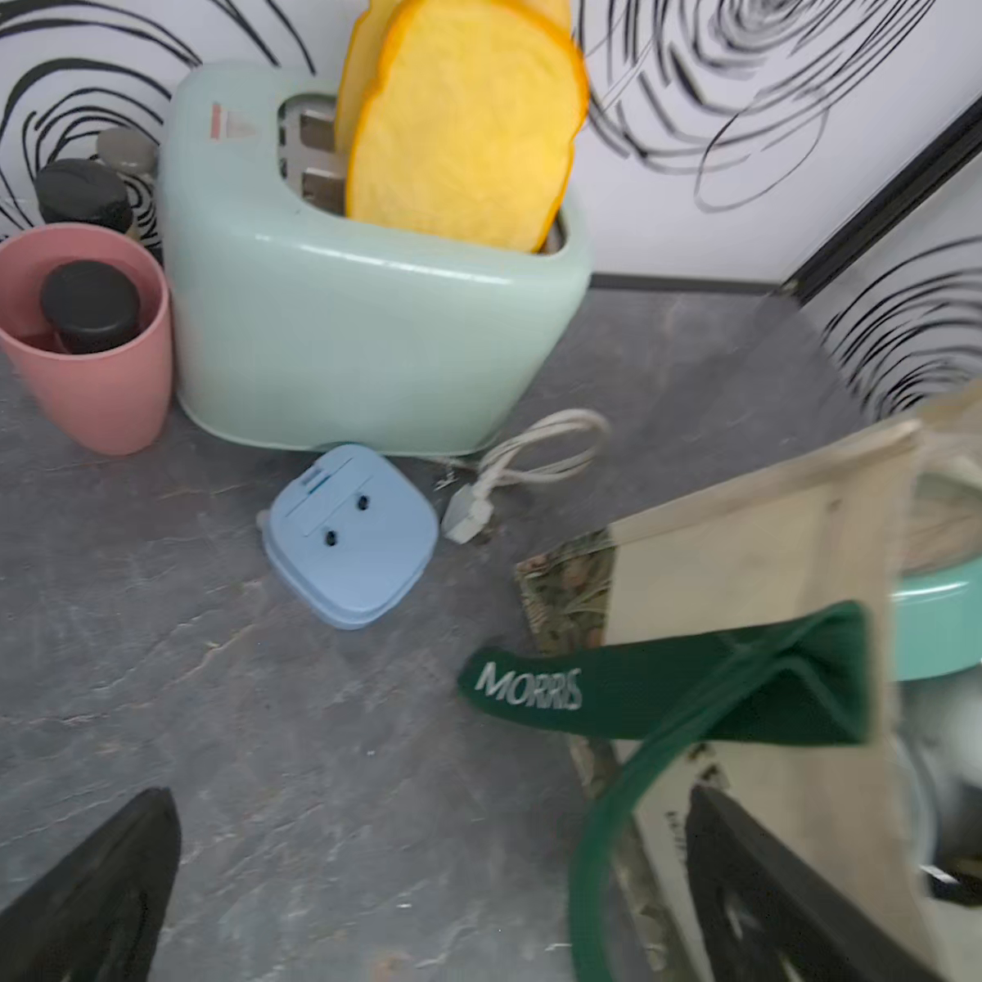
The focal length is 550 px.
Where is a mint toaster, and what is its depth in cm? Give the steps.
Position in the image: (353, 332)
Endpoints: (163, 240), (576, 308)
Span in the image = sqrt((576 - 163)**2 + (308 - 240)**2) = 419 px
Physical span ~ 20.6 cm
Distance from the camera = focal length * physical span / span in the image = 550 * 20.6 / 419 = 27.0 cm
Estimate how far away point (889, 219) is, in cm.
61.2
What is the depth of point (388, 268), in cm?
25.1
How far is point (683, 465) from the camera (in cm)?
48.7
